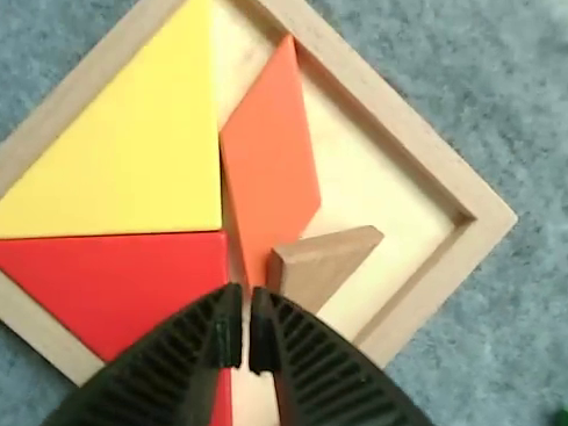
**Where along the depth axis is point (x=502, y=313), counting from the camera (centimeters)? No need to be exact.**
17 cm

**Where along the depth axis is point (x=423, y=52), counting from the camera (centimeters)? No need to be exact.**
16 cm

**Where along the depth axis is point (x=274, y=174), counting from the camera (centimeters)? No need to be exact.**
15 cm

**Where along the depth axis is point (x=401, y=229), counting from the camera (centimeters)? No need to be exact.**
16 cm

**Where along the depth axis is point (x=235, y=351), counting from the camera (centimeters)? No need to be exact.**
12 cm

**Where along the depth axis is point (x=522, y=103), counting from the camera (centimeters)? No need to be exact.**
16 cm

